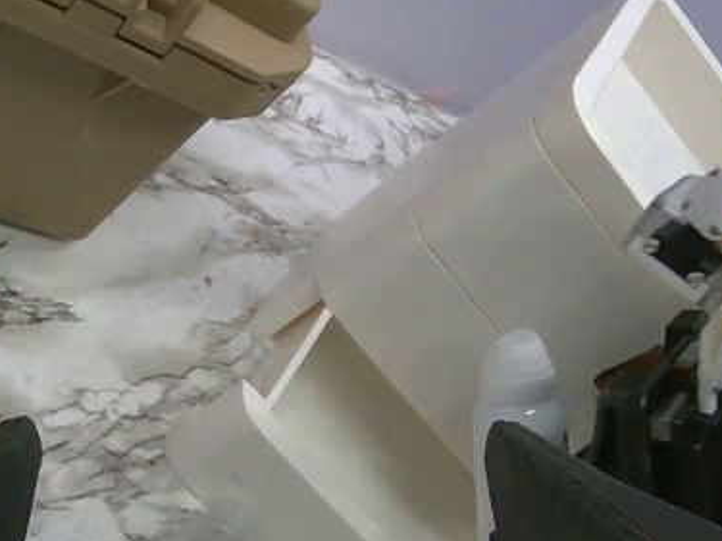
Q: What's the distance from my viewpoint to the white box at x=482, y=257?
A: About 389 millimeters from the camera.
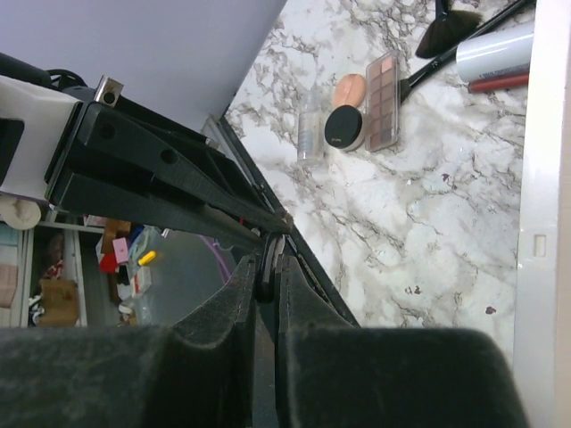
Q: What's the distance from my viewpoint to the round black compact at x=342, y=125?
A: About 500 millimeters from the camera.
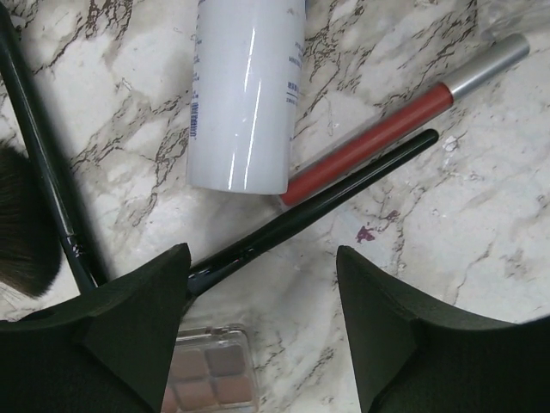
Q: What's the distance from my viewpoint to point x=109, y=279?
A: About 177 millimeters from the camera.
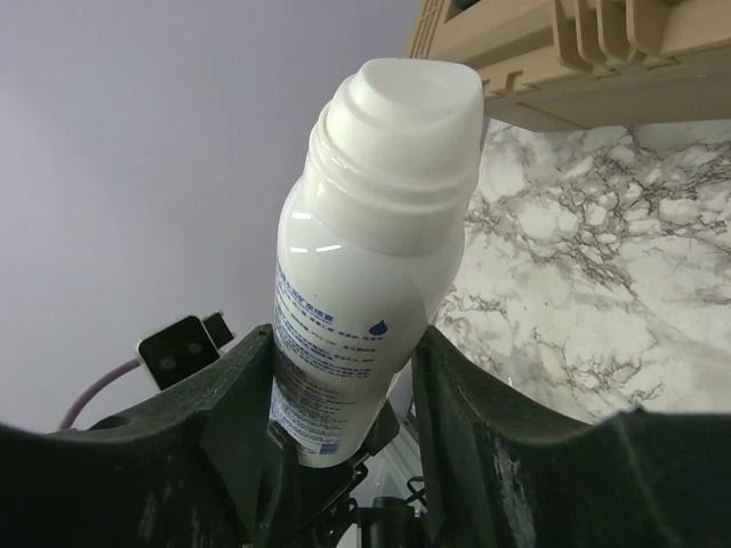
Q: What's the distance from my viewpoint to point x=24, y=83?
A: About 587 millimeters from the camera.
